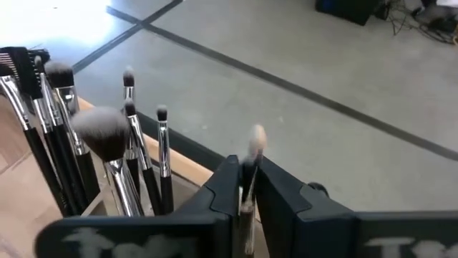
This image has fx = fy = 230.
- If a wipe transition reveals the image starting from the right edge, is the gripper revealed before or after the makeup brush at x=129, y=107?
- Before.
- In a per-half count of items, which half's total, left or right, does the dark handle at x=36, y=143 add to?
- Left.
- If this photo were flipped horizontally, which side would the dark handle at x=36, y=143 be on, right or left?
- Right.
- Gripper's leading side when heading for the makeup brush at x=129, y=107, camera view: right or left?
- Left.
